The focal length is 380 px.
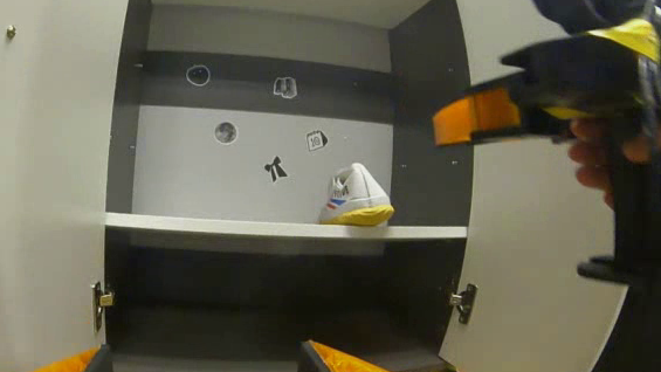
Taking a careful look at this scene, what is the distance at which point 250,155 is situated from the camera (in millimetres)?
731

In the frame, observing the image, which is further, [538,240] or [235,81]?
[235,81]

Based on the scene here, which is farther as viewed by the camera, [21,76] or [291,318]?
[291,318]

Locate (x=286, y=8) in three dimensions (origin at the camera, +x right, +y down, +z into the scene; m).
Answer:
(-0.072, -0.436, 0.730)

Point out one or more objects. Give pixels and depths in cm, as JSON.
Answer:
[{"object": "white shoe cabinet", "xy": [280, 231], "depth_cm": 42.1}]

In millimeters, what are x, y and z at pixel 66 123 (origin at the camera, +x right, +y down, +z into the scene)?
(-231, -66, 268)

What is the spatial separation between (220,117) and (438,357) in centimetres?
63.3

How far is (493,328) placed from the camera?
430mm

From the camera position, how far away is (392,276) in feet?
2.429

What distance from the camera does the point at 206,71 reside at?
2.255 ft

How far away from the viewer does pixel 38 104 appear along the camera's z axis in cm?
20.8

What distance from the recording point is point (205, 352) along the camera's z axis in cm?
47.1

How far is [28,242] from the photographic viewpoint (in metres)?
0.204

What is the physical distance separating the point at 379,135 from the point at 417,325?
0.446 metres

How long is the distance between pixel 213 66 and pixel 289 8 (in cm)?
22.6

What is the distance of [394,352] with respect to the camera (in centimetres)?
54.2

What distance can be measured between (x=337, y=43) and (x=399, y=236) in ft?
1.677

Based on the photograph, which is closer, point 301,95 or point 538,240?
point 538,240
